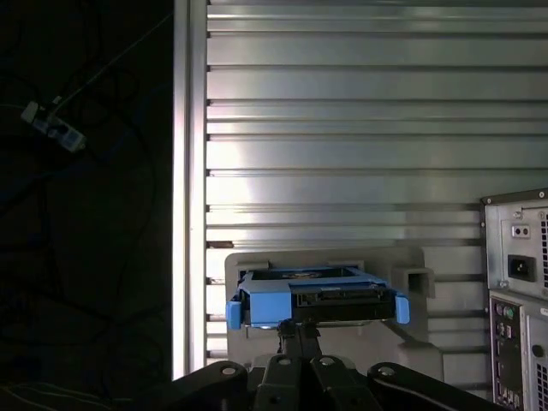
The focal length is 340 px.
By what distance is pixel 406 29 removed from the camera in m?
0.39

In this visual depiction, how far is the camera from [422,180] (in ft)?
1.25

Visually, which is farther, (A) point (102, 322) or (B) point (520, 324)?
(A) point (102, 322)

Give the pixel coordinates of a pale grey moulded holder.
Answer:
[377, 342]

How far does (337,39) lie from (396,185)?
0.591 feet

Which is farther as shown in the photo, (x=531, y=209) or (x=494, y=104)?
(x=494, y=104)

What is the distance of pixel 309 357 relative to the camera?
12.8cm

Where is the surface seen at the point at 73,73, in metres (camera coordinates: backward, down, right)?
(-1.223, -0.498, -0.733)

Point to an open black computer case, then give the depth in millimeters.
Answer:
(514,300), 326 millimeters

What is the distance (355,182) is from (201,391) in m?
0.32

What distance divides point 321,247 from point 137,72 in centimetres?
116.0

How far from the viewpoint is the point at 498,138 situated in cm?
38.4

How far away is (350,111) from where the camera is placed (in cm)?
38.3

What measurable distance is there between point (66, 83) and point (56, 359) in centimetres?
98.4

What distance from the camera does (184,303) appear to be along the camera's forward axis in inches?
14.51

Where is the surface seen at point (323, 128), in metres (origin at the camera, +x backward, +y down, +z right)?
(-0.382, -0.092, 0.056)

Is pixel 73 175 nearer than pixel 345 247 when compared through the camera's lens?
No

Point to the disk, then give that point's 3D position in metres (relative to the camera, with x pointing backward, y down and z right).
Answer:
[317,295], at (-0.218, 0.055, 0.028)

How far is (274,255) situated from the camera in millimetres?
367

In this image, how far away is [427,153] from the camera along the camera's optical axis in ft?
1.25
